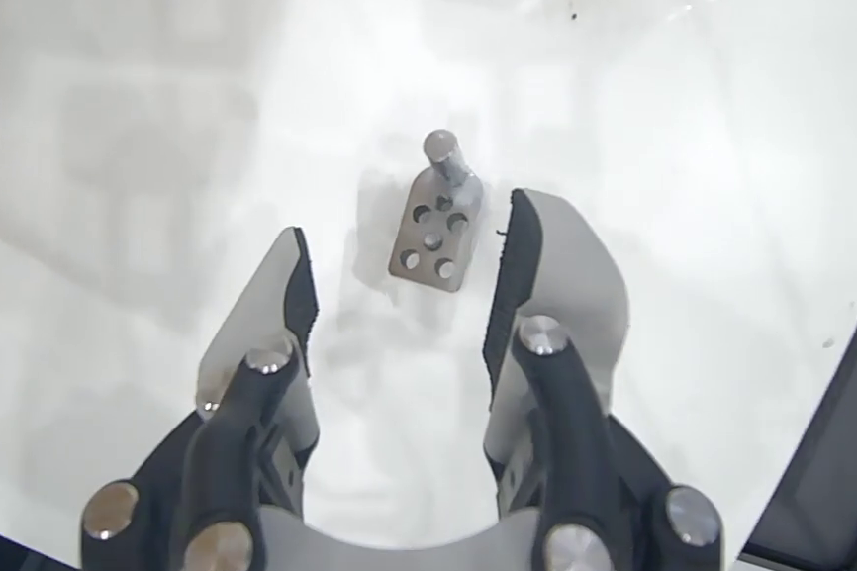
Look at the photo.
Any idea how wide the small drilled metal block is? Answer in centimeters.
2.4 cm
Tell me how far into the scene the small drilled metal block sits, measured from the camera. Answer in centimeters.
15.0 cm
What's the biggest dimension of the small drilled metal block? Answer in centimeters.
4.2 cm
